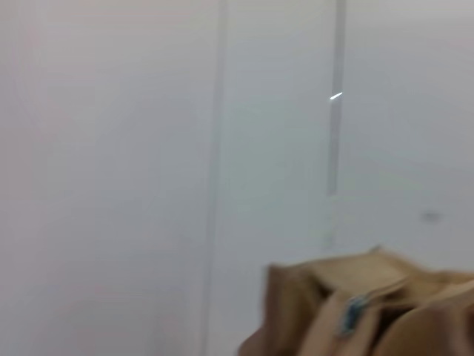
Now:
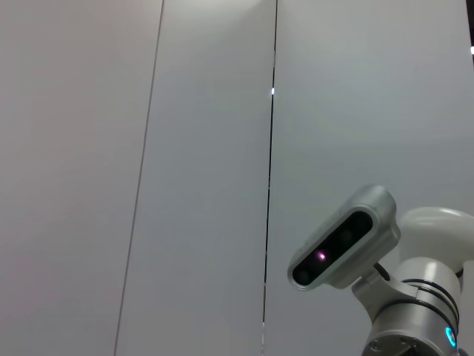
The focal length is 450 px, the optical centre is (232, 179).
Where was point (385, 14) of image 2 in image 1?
out of view
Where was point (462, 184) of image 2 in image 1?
out of view
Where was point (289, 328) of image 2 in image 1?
[360, 185]
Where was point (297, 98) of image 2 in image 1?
out of view
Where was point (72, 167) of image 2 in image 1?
[175, 44]
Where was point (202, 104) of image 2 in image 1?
out of view
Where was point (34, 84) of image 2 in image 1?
out of view
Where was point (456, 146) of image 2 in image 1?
out of view
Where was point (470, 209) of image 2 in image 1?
out of view
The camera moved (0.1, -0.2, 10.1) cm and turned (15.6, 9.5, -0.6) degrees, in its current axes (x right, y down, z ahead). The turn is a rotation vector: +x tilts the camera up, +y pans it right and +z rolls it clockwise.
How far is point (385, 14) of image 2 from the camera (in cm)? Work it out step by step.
Same point in image 1: out of view, so can't triangulate
Estimated depth ≈ 91.4 cm
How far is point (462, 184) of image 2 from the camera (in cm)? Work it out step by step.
Same point in image 1: out of view, so can't triangulate
Estimated depth ≈ 76.6 cm
